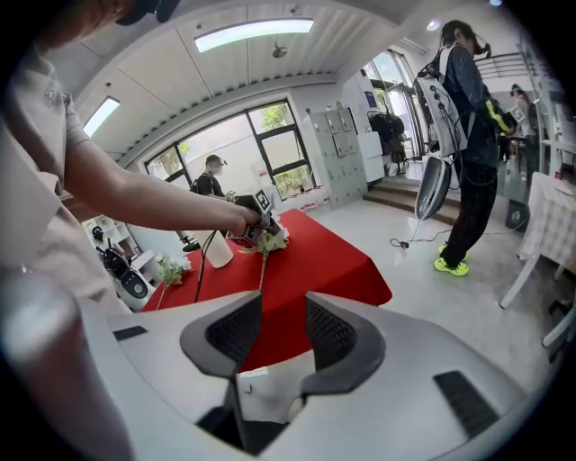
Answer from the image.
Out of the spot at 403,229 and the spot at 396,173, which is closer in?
The spot at 403,229.
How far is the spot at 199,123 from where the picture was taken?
2.08 metres.
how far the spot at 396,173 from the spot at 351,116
1.54 metres.
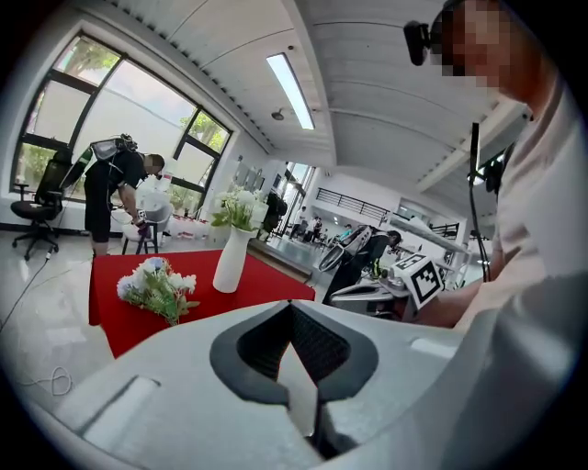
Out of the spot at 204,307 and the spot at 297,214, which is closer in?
The spot at 204,307.
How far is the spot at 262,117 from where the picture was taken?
2.31 metres.
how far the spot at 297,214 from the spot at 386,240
4.38 metres.
